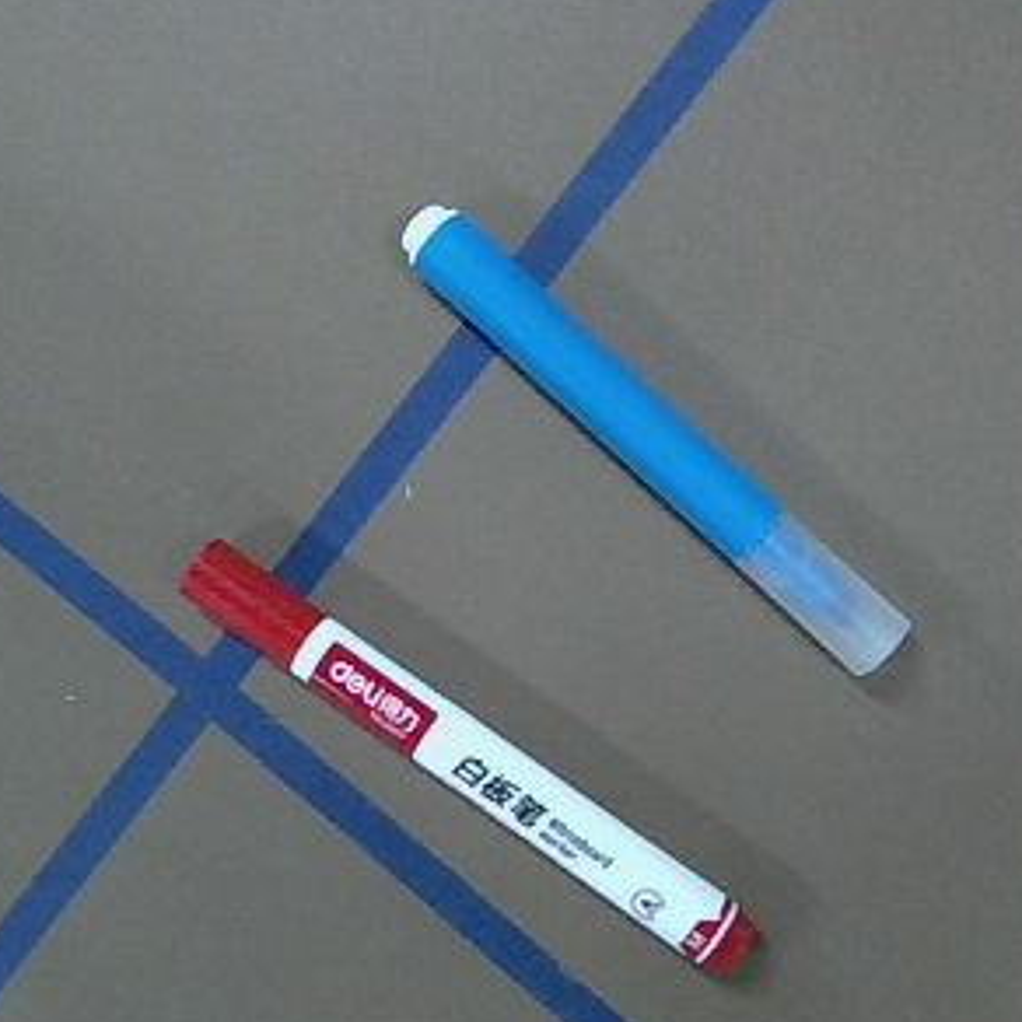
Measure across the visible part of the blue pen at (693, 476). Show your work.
True span: about 13.3 cm
Edge pixels: (413, 219), (888, 654)
Span in pixels = sqrt((888 - 413)^2 + (654 - 219)^2) = 644 px
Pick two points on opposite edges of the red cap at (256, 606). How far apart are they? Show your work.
True span: about 3.0 cm
Edge pixels: (192, 560), (303, 640)
Span in pixels = sqrt((303 - 192)^2 + (640 - 560)^2) = 137 px
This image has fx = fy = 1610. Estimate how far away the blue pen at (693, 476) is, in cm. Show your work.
Distance = focal length * true span / span in pixels = 1610 * 13.3 / 644 = 33.2 cm
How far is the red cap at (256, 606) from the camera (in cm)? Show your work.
Distance = focal length * true span / span in pixels = 1610 * 3.0 / 137 = 35.3 cm
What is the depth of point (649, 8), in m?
0.34
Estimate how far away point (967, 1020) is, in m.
0.34
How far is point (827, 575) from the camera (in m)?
0.33
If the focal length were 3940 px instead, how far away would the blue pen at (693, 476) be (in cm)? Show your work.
Distance = focal length * true span / span in pixels = 3940 * 13.3 / 644 = 81.4 cm
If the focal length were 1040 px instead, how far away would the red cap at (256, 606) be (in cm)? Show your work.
Distance = focal length * true span / span in pixels = 1040 * 3.0 / 137 = 22.8 cm
